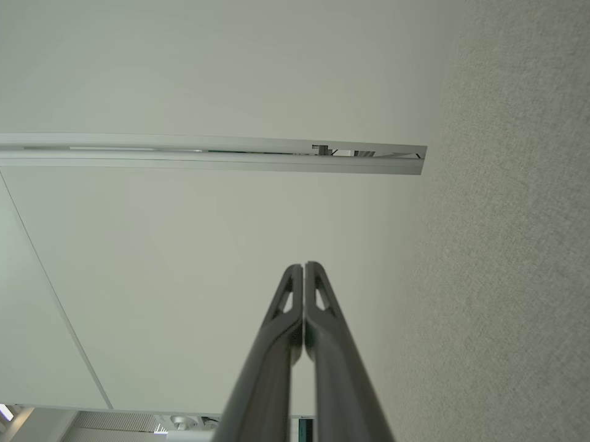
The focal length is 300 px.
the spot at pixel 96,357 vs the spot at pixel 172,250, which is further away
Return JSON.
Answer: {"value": "spot at pixel 96,357"}
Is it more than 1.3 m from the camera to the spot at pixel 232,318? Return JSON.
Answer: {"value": false}
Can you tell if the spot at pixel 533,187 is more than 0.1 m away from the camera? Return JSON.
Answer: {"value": true}
